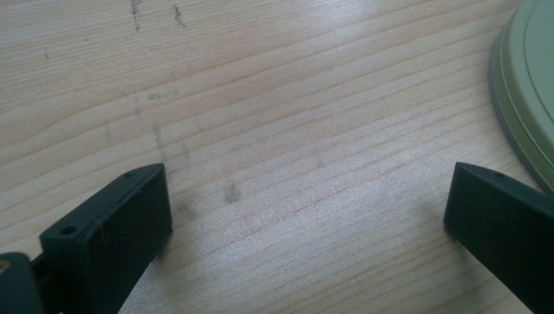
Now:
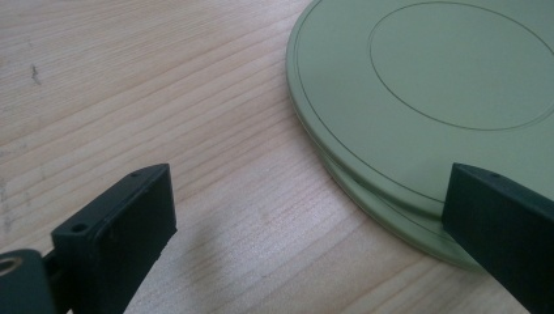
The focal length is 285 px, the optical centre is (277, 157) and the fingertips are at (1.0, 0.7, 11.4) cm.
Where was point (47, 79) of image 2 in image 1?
[192, 22]
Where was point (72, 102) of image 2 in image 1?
[222, 51]
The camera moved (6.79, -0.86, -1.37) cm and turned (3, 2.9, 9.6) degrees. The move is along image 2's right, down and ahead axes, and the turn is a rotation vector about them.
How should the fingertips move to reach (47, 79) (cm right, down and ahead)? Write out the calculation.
In image 1: (192, 22)
Lens distortion: small
Corrected for the turn = (192, 22) rotated by (-3, -2.9, -9.6) degrees = (158, 55)
Disparity in x = 158 - 47 = 111 px
Pixels from centre = 158 - 277 = -119 px
Depth = (focal length * move right - pixels from centre * move ahead) / disparity = (285 * 6.79 - (-119) * (-1.37)) / 111 = (1935.15 - 163.03) / 111 = 1772.12 / 111 = 16.0 cm
Right of the camera ≈ -13.1 cm
Down from the camera ≈ -4.4 cm
From the fingertips = (right, down, depth) - fingertips = (-13.1, -4.4, 16.0) - (1.0, 0.7, 11.4) = (-14.1, -5.1, 4.6) cm
Between the fingers? no
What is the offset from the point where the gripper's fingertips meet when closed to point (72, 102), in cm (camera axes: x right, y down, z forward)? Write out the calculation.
In image 1: (222, 51)
Lens distortion: small
Corrected for the turn = (222, 51) rotated by (-3, -2.9, -9.6) degrees = (192, 78)
Disparity in x = 192 - 72 = 120 px
Pixels from centre = 192 - 277 = -85 px
Depth = (focal length * move right - pixels from centre * move ahead) / disparity = (285 * 6.79 - (-85) * (-1.37)) / 120 = (1935.15 - 116.45) / 120 = 1818.7 / 120 = 15.2 cm
Right of the camera ≈ -11.1 cm
Down from the camera ≈ -2.9 cm
From the fingertips = (right, down, depth) - fingertips = (-11.1, -2.9, 15.2) - (1.0, 0.7, 11.4) = (-12.1, -3.6, 3.8) cm
Between the fingers? no
